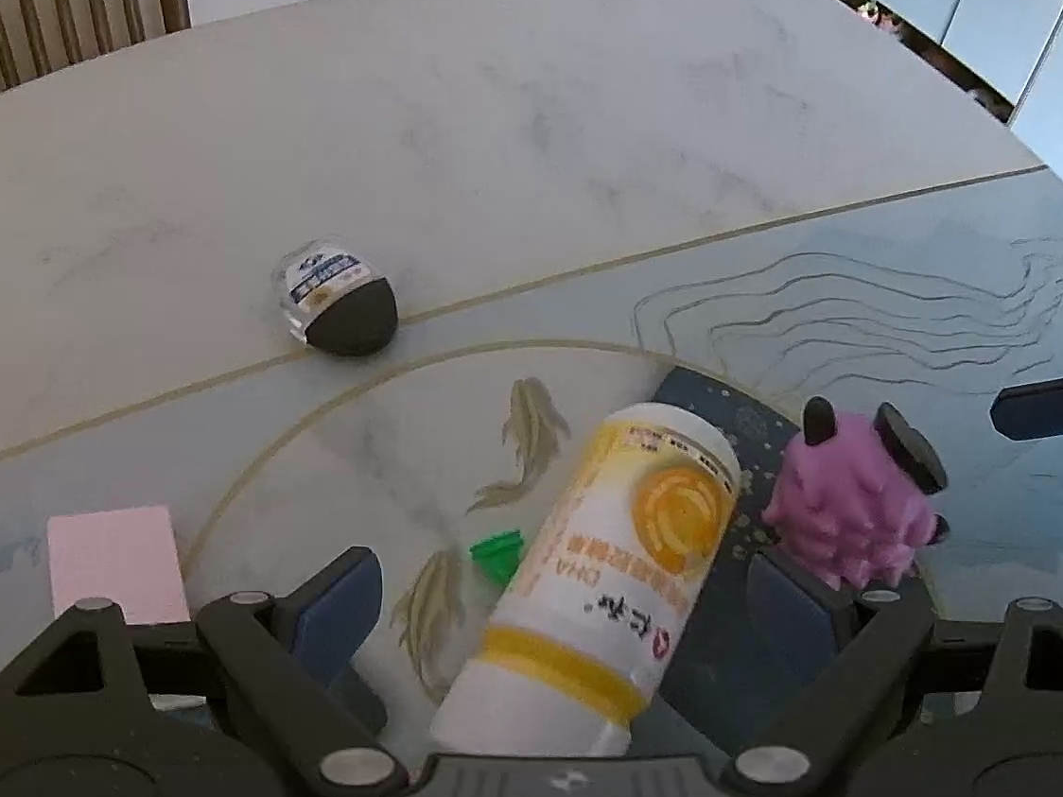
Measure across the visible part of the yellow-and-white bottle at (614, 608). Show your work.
Actual size ≈ 4.2 cm
Opposite edges: (524, 558), (676, 643)
Size in the image = √((676 − 524)² + (643 − 558)²) = 174 px
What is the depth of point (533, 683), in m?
0.143
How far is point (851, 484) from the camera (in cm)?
18.0
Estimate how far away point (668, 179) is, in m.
0.317
